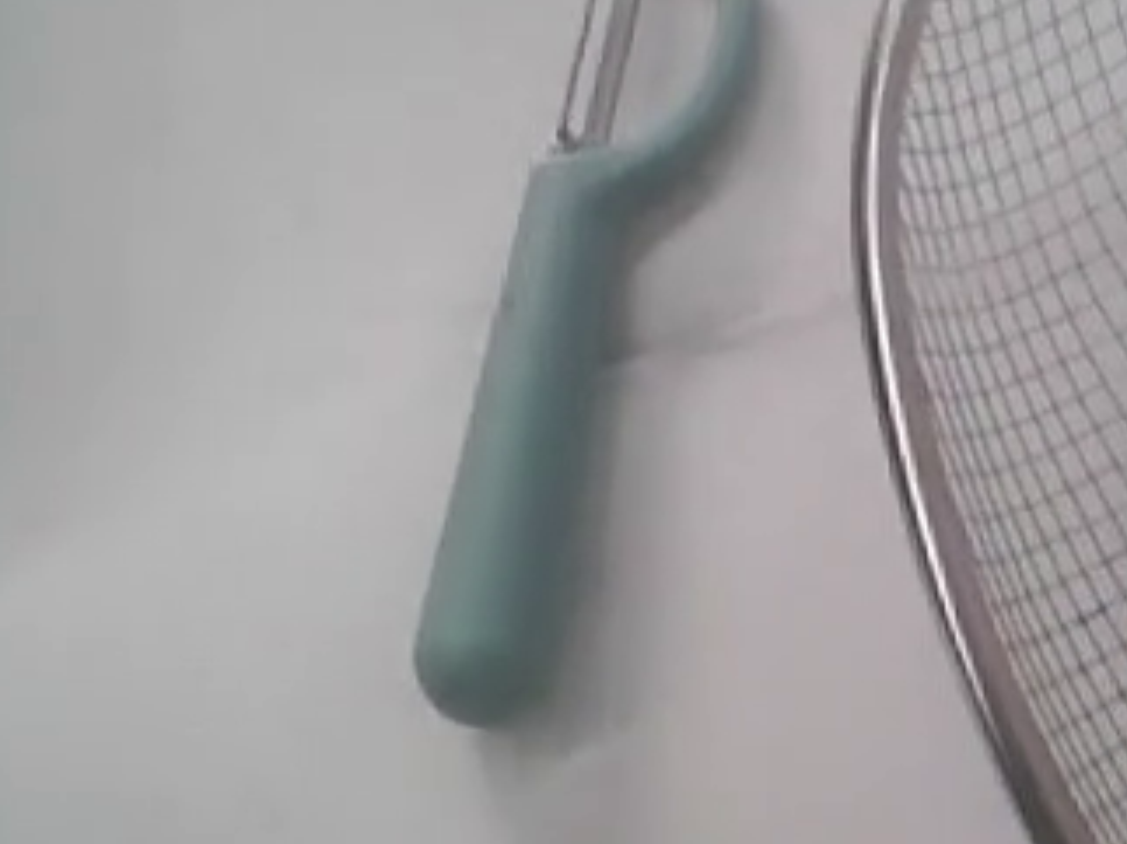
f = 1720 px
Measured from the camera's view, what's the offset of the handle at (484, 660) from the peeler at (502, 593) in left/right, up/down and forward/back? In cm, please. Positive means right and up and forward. -0.2, -1.1, -0.3
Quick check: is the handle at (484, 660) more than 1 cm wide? yes
